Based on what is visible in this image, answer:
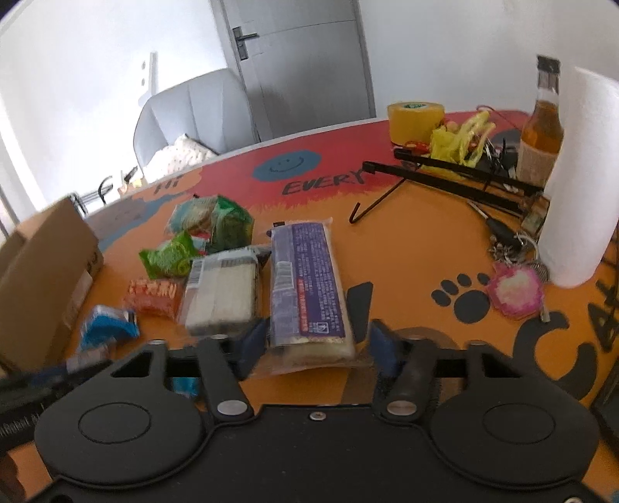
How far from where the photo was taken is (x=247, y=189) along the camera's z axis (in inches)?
13.53

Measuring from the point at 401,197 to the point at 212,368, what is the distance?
239 mm

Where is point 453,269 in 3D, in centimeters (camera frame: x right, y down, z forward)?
(9.6, 0.9, 18.9)

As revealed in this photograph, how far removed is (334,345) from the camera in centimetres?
14.2

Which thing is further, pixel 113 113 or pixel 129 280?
pixel 113 113

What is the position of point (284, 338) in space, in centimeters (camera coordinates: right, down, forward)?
(-1.7, 4.2, 14.3)

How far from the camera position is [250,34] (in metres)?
1.33

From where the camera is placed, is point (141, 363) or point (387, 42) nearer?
point (141, 363)

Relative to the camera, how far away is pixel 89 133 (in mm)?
1461

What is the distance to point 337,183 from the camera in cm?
30.7

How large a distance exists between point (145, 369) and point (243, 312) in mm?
98

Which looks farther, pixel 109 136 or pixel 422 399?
pixel 109 136

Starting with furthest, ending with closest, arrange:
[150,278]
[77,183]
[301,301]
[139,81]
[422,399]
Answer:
[77,183] > [139,81] > [150,278] > [301,301] > [422,399]

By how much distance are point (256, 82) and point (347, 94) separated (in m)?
0.59

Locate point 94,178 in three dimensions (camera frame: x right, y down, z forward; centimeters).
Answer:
(-173.5, -59.6, 168.7)

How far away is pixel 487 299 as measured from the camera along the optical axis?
163 millimetres

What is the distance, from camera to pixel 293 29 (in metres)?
1.35

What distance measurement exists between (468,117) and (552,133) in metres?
0.28

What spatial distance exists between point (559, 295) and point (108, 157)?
2.37 metres

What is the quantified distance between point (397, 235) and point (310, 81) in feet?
5.74

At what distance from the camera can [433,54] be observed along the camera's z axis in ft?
2.66

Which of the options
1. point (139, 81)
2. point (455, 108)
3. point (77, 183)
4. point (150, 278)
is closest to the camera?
point (150, 278)

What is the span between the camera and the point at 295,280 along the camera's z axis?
17.1cm
